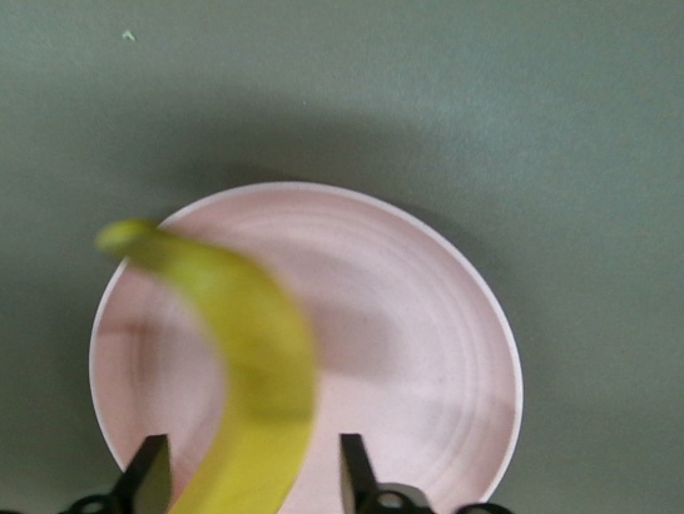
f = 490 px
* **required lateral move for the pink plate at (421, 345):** Right
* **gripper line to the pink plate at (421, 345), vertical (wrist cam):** Up 1 inch
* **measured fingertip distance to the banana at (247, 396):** 2 inches
